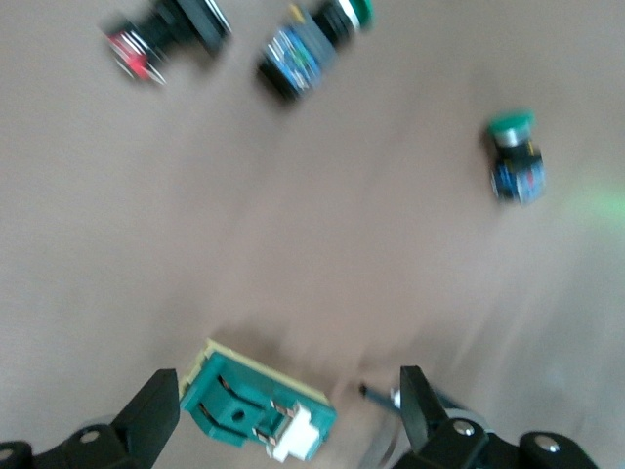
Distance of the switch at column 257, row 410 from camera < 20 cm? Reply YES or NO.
NO

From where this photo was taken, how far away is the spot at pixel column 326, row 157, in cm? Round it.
29 cm

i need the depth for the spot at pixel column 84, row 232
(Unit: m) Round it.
0.23 m

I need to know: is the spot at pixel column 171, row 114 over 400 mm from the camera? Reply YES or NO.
NO

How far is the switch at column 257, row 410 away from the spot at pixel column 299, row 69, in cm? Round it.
23 cm

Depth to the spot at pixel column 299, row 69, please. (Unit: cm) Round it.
24 cm

